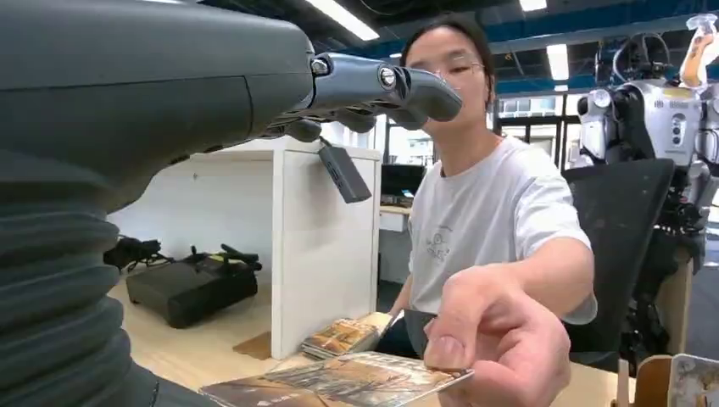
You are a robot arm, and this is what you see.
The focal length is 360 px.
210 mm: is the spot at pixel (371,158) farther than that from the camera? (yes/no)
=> Yes
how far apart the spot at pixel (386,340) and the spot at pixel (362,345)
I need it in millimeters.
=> About 38 mm
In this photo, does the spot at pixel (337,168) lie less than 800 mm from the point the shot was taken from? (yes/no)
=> Yes
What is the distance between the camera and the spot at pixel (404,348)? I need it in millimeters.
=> About 417 mm
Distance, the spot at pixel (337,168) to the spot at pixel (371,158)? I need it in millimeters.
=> About 99 mm
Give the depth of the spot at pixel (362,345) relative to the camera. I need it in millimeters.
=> About 404 mm
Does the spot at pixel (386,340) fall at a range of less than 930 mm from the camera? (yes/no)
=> Yes
